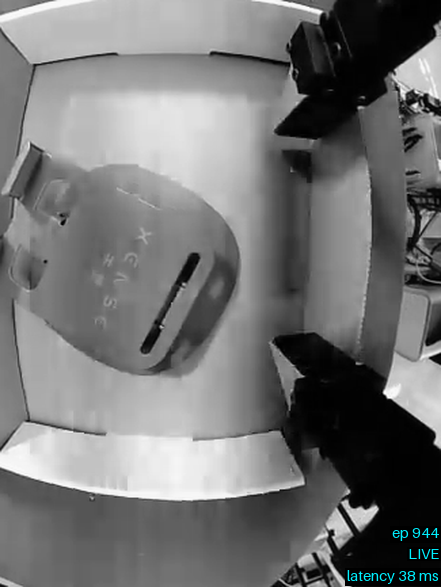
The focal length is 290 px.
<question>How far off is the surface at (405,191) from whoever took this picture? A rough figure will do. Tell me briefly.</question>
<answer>Somewhere near 5 in.</answer>
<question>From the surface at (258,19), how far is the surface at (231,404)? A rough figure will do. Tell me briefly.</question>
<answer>Looks like 7 in.</answer>
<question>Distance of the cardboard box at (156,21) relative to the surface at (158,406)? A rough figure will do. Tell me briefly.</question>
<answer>About 7 in apart.</answer>
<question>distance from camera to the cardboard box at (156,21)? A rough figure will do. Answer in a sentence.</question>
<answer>It's 3 in away.</answer>
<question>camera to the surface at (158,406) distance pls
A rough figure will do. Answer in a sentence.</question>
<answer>It's 5 in away.</answer>
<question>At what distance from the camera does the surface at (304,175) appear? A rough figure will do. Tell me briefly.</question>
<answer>Around 5 in.</answer>
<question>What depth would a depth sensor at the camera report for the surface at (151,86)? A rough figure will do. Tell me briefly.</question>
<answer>4 in, roughly.</answer>
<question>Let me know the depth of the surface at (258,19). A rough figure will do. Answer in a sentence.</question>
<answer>That's 3 in.</answer>
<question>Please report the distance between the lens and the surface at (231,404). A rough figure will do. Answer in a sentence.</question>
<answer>That's 5 in.</answer>
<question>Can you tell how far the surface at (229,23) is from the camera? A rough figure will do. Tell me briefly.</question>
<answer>Depth: 3 in.</answer>
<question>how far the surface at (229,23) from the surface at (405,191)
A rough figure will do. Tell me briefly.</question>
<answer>~5 in</answer>
